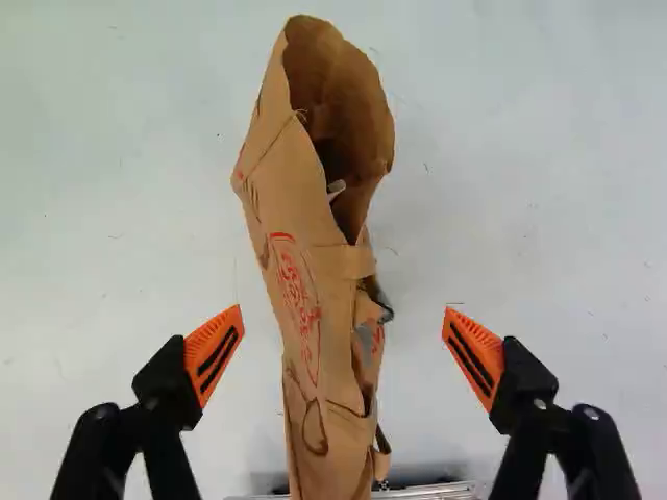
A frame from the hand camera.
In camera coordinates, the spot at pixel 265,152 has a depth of 18.0 cm.
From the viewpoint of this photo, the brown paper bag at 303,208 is 16.4 cm away.
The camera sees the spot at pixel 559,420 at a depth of 10.0 cm.
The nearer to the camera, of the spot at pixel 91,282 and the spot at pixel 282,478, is the spot at pixel 91,282.
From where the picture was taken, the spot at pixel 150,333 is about 49.3 cm away.
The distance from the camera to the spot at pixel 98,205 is 44.7 cm.
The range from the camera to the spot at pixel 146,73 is 40.5 cm.
